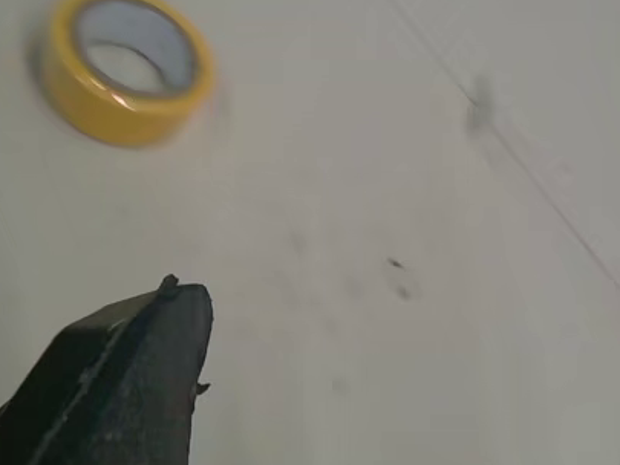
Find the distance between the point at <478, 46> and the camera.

roughly 0.309m

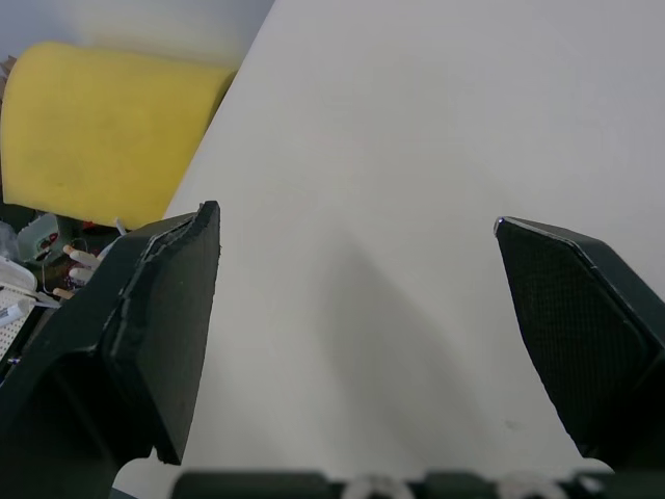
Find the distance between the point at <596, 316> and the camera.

roughly 0.065m

